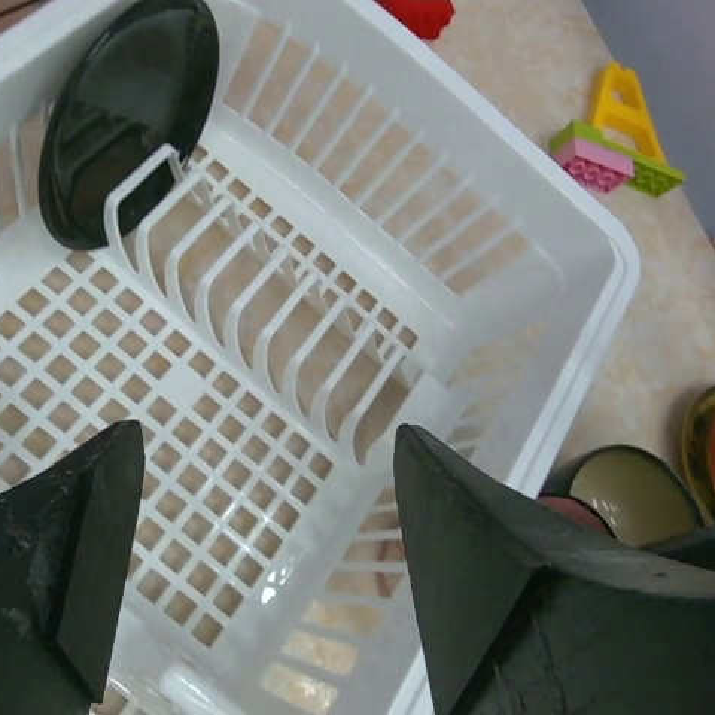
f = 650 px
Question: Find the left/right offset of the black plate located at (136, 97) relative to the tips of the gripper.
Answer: 7.0 cm to the left.

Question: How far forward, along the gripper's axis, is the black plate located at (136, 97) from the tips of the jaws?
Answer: Roughly 25.1 cm.

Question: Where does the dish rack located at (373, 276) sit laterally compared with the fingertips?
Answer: 7.9 cm to the right.

